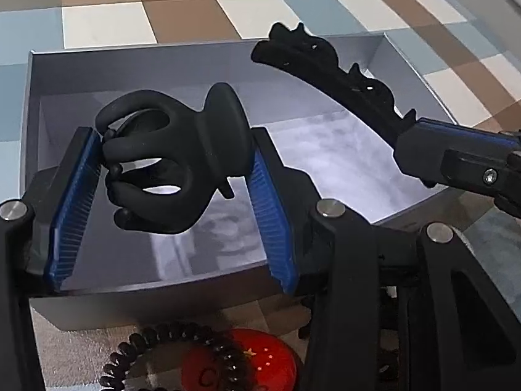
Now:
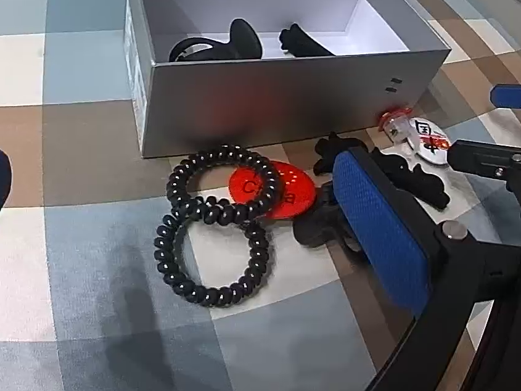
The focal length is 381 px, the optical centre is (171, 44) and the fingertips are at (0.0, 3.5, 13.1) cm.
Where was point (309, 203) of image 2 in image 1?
out of view
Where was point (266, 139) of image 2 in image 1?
[236, 299]
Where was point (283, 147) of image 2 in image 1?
[259, 305]
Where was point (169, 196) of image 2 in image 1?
out of view
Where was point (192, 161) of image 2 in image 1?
[132, 345]
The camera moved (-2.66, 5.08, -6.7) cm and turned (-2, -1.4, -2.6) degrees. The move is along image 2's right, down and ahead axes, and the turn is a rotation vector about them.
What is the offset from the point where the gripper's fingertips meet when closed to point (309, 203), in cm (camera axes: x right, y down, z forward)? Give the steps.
Same point in image 1: out of view, so can't triangulate
Depth ≈ 15.9 cm
Right of the camera ≈ 6.5 cm
Down from the camera ≈ 7.4 cm
Offset = (right, down, depth) - fingertips = (6.5, 7.4, 15.9) - (0.0, 3.5, 13.1) = (6.5, 3.9, 2.8) cm
Between the fingers? no
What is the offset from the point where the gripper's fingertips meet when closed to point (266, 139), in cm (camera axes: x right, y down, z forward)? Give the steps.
Same point in image 1: (236, 299)
Lens distortion: too large to triangulate
Depth ≈ 19.6 cm
Right of the camera ≈ 5.1 cm
Down from the camera ≈ 5.1 cm
Offset = (right, down, depth) - fingertips = (5.1, 5.1, 19.6) - (0.0, 3.5, 13.1) = (5.1, 1.6, 6.5) cm
Between the fingers? no
